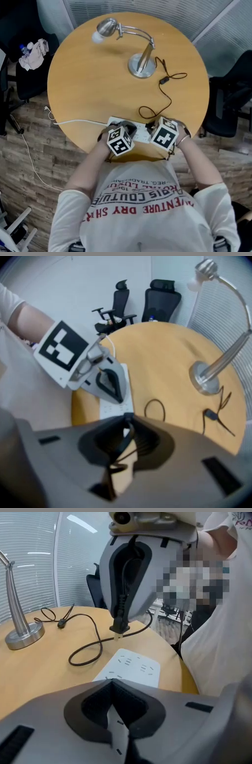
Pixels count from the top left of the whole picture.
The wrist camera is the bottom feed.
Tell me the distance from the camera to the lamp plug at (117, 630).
10.5 centimetres
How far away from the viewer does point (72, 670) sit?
13.2 centimetres
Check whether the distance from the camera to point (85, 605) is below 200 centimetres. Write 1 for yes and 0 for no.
1
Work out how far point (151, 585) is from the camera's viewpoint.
7.0 centimetres
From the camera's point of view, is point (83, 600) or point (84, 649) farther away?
Point (83, 600)
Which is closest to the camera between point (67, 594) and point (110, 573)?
Point (110, 573)
